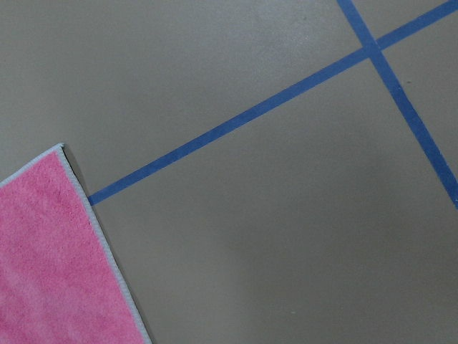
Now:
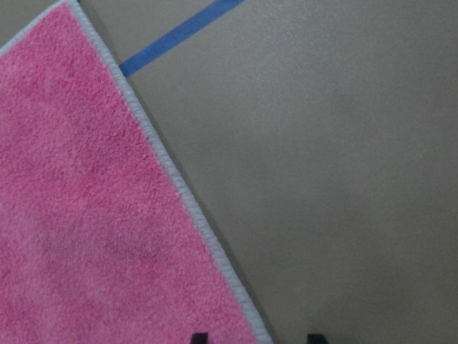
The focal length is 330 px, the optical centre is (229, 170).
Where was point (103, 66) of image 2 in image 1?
[78, 198]
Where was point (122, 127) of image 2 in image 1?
[88, 239]
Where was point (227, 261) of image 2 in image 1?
[142, 324]
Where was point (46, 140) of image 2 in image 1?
[44, 240]
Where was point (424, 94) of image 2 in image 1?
[249, 244]
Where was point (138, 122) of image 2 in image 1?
[97, 238]
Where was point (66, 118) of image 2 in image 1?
[56, 228]
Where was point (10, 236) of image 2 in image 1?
[24, 296]
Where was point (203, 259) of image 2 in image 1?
[130, 322]
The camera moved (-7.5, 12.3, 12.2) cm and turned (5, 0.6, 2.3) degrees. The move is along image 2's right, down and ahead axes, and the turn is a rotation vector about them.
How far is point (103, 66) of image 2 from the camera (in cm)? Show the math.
Same point in image 1: (78, 198)
Lens distortion: small
Without the rotation = (78, 198) rotated by (-5, -0.6, -2.3) degrees = (74, 234)
Disparity in y = 234 − 66 = 168 px
Pixels from centre = 234 − 170 = 64 px
Depth = (focal length × move down − pixels from centre × move ahead) ÷ disparity = (330 × 12.3 − 64 × 12.2) ÷ 168 = (4059 − 780.8) ÷ 168 = 3278.2 ÷ 168 = 19.5 cm
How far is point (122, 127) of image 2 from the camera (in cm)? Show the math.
Same point in image 1: (88, 239)
Lens distortion: small
Without the rotation = (88, 239) rotated by (-5, -0.6, -2.3) degrees = (84, 276)
Disparity in y = 276 − 127 = 149 px
Pixels from centre = 276 − 170 = 106 px
Depth = (focal length × move down − pixels from centre × move ahead) ÷ disparity = (330 × 12.3 − 106 × 12.2) ÷ 149 = (4059 − 1293.2) ÷ 149 = 2765.8 ÷ 149 = 18.6 cm
